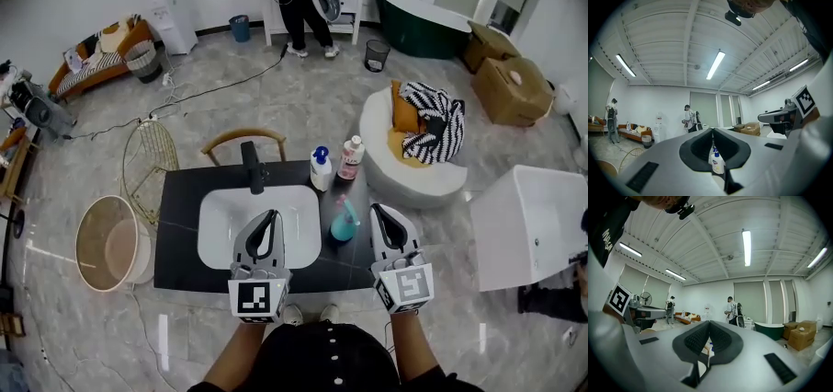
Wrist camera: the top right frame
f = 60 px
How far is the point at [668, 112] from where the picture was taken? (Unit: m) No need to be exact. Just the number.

2.2

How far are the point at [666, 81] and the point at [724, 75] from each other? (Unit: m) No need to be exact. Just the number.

2.9

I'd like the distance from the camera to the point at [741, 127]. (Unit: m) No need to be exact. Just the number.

2.5

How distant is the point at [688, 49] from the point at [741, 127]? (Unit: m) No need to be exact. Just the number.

3.8

